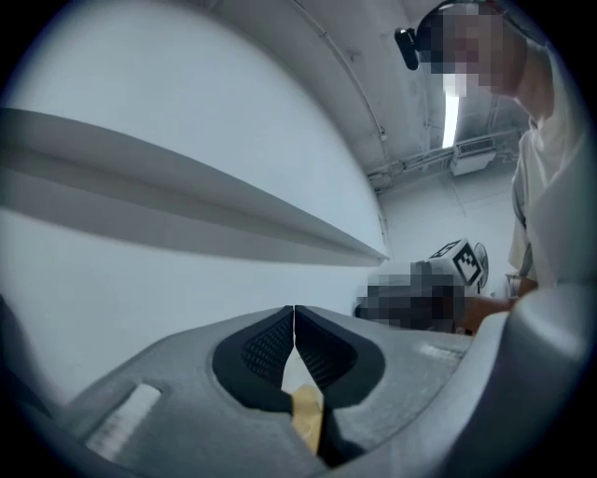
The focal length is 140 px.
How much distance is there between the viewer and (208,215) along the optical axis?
1.269 feet

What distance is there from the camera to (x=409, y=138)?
1.721 meters

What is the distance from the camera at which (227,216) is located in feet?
1.425

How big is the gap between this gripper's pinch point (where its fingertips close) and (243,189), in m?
0.326

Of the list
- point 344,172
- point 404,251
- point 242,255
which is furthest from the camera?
point 404,251

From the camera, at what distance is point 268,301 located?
486 millimetres

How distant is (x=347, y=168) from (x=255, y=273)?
1.276m

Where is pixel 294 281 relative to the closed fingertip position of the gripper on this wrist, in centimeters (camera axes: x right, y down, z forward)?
(-2.2, 14.2, 50.0)

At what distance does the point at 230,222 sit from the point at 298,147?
1.433 feet

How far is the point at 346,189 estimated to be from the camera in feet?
3.252

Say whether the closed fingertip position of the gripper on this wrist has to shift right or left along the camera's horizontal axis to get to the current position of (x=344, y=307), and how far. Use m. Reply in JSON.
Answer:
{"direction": "right", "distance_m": 0.332}

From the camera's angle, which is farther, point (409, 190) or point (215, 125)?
point (409, 190)

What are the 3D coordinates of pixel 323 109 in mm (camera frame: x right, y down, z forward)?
(301, -1502, 1306)

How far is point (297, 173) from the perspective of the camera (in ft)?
1.655

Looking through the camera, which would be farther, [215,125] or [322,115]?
[322,115]

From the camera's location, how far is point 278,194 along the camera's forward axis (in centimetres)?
39.7

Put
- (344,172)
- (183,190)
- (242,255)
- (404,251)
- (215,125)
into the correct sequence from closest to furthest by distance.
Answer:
(215,125)
(183,190)
(242,255)
(344,172)
(404,251)

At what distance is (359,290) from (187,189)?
4.683 feet

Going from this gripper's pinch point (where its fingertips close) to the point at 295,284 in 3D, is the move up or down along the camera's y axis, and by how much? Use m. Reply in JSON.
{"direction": "down", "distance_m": 0.156}

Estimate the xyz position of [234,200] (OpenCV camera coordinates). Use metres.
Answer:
(-0.187, -0.111, 0.391)

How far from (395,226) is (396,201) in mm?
629

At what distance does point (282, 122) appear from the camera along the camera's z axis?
20.21 inches

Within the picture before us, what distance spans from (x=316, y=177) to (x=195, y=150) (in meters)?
0.512

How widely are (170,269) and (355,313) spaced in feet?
3.929

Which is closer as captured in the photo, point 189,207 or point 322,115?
point 189,207

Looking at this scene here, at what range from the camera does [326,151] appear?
877 mm

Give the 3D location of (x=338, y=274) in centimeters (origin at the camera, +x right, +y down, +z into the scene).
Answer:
(28.6, 25.7, 95.5)
